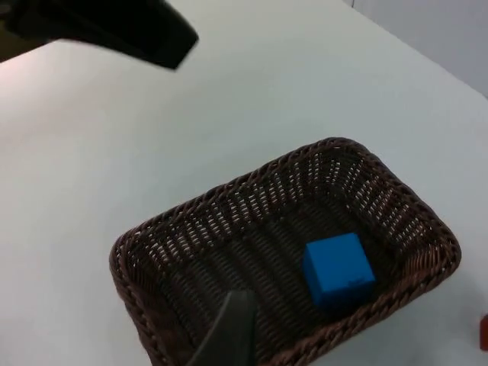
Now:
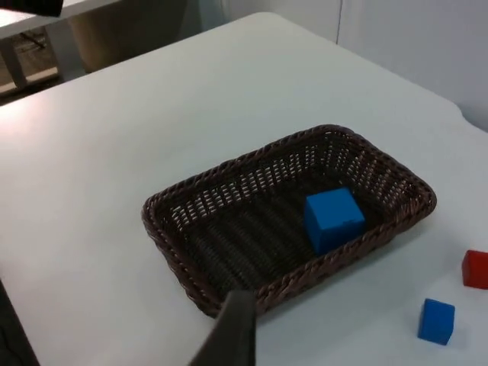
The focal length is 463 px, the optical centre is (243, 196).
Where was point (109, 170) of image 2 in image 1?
[79, 177]
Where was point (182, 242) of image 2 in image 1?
[160, 283]
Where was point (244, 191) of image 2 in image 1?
[234, 219]
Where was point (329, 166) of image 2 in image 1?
[335, 185]
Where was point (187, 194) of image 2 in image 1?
[166, 230]
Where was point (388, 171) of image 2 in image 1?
[405, 207]
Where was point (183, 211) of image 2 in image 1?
[161, 248]
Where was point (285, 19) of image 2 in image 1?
out of view
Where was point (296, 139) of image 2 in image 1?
[298, 157]
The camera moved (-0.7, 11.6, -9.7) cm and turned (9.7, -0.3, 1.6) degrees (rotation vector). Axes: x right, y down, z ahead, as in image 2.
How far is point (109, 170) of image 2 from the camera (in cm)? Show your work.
Same point in image 1: (79, 177)
Lens distortion: small
With the camera's turn undone = (79, 177) rotated by (-9.7, 0.3, -1.6) degrees = (81, 260)
Disparity in y = 260 − 170 = 90 px
Pixels from centre = 260 − 196 = 64 px
Depth = (focal length × move down − pixels from centre × move ahead) ÷ disparity = (463 × 11.6 − 64 × (-9.7)) ÷ 90 = (5370.8 − (-620.8)) ÷ 90 = 5991.6 ÷ 90 = 66.6 cm
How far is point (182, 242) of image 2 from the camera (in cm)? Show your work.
Same point in image 1: (160, 283)
Lens distortion: small
With the camera's turn undone = (160, 283) rotated by (-9.7, 0.3, -1.6) degrees = (162, 370)
Disparity in y = 370 − 242 = 128 px
Pixels from centre = 370 − 196 = 174 px
Depth = (focal length × move down − pixels from centre × move ahead) ÷ disparity = (463 × 11.6 − 174 × (-9.7)) ÷ 128 = (5370.8 − (-1687.8)) ÷ 128 = 7058.6 ÷ 128 = 55.1 cm
